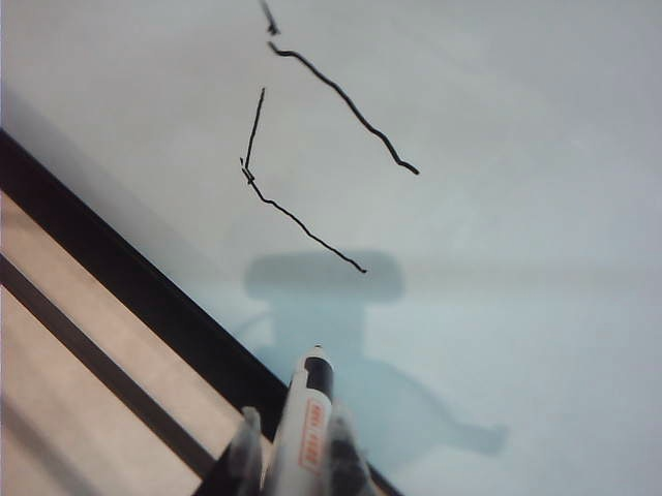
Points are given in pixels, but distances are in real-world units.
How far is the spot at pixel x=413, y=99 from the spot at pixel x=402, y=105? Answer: Around 1.1cm, point to point.
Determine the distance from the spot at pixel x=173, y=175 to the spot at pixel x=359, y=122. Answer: The distance is about 16.9cm.
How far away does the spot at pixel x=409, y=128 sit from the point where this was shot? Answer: Estimated at 42.3cm.
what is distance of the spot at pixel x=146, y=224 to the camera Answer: Somewhere near 36.1cm.
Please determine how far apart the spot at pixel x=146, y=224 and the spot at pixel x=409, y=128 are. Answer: approx 23.7cm
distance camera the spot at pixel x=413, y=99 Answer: That's 42.8cm.
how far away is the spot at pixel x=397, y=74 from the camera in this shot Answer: About 43.2cm.
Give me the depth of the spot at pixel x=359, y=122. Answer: That's 42.7cm.
